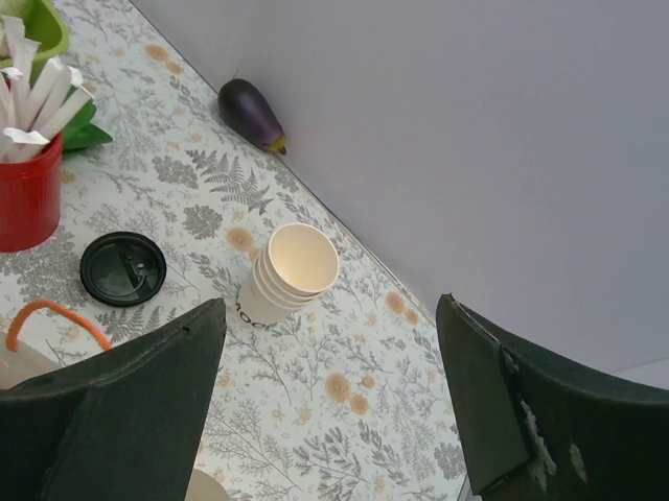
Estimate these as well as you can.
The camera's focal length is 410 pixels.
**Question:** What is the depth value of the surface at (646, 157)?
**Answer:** 48.3 cm

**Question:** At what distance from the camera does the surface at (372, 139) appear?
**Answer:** 65.9 cm

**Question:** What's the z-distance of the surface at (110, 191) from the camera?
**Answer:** 55.0 cm

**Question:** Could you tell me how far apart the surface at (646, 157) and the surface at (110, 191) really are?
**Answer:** 67.8 cm

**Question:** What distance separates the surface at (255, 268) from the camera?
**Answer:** 47.7 cm

